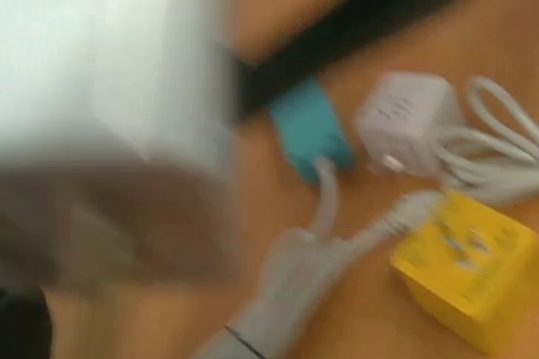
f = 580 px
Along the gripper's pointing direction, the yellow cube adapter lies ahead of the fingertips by 6.9 inches.
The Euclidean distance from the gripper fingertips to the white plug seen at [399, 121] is 13.0 inches.
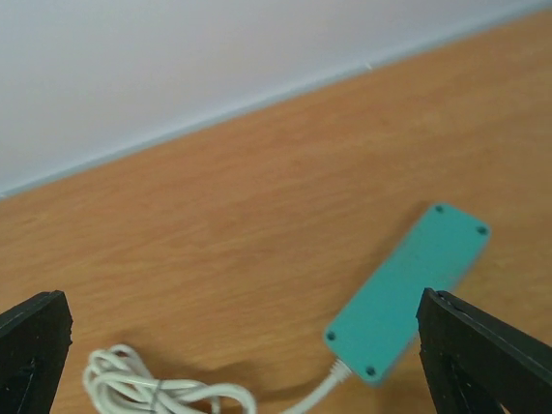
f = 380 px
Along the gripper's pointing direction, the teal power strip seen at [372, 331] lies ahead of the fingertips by 5.4 inches.
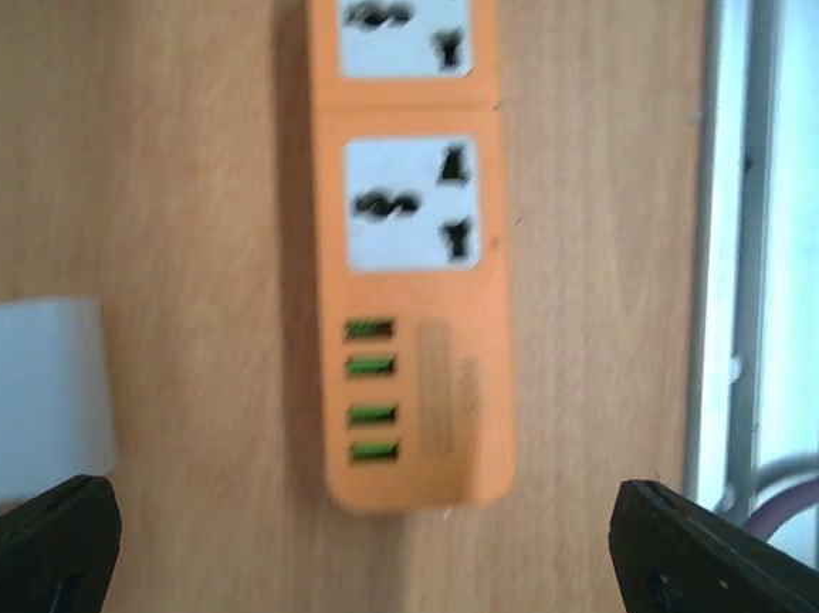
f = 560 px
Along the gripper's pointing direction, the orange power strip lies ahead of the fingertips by 2.4 inches.
